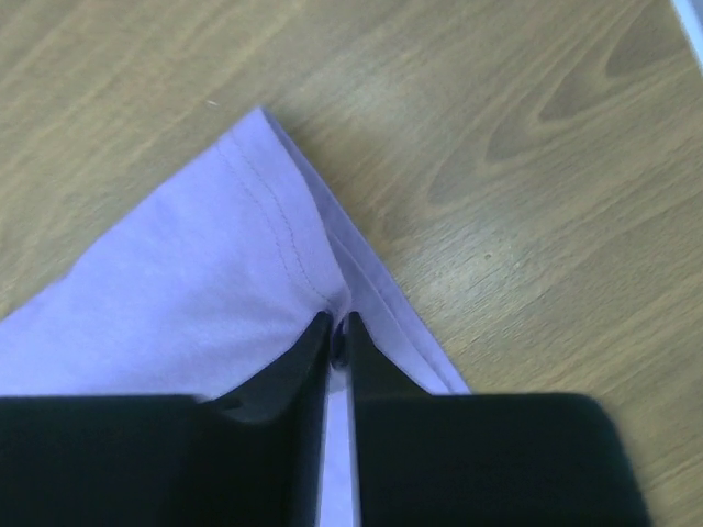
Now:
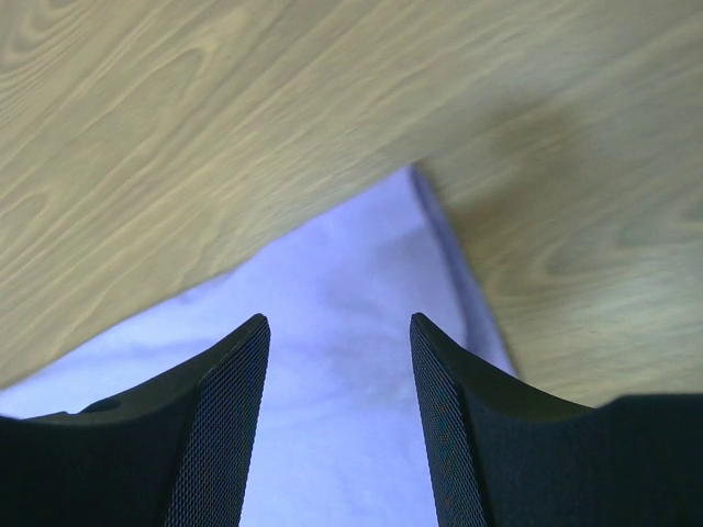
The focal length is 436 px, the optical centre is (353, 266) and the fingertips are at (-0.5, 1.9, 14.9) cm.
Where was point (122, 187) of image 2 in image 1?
out of view
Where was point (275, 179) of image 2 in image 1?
[75, 154]
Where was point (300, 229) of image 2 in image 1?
[136, 208]
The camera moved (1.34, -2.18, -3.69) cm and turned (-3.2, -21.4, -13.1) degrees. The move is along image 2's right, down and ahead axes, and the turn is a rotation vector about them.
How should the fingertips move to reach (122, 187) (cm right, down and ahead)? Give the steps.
Match in image 1: out of view, so can't triangulate
Depth by eye ≈ 25.2 cm
Right of the camera ≈ -13.5 cm
Down from the camera ≈ -4.7 cm
Offset = (right, down, depth) − fingertips = (-13.5, -4.7, 25.2) − (-0.5, 1.9, 14.9) = (-13.0, -6.6, 10.3) cm
If I closed now, would that point be between the fingertips? no
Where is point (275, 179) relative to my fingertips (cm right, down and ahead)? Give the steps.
Match in image 1: (75, 154)
Lens distortion: small
Corrected for the turn = (75, 154) rotated by (3.2, 21.4, 13.1) degrees = (293, 108)
Disparity in y = 108 − 179 = -71 px
Pixels from centre = 108 − 266 = -158 px
Depth = (focal length × move down − pixels from centre × move ahead) ÷ disparity = (436 × (-2.18) − (-158) × (-3.69)) ÷ (-71) = (-950.48 − 583.02) ÷ (-71) = -1533.5 ÷ (-71) = 21.6 cm
Right of the camera = (x − centre x) × depth ÷ focal length = (275 − 353) × 21.6 ÷ 436 = -3.9 cm
Down from the camera = (y − centre y) × depth ÷ focal length = (179 − 266) × 21.6 ÷ 436 = -4.3 cm
Offset = (right, down, depth) − fingertips = (-3.9, -4.3, 21.6) − (-0.5, 1.9, 14.9) = (-3.4, -6.2, 6.7) cm
If I closed now, would that point be between the fingertips? no
